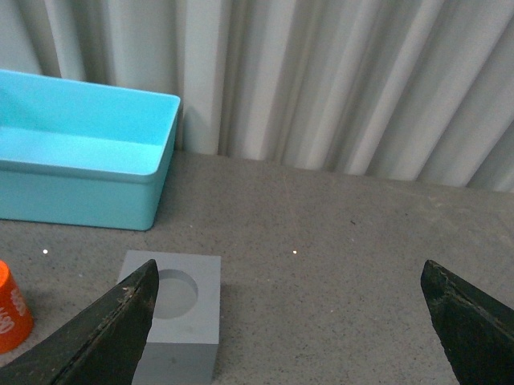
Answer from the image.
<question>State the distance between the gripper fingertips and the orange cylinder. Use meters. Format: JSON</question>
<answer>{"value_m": 0.292}</answer>
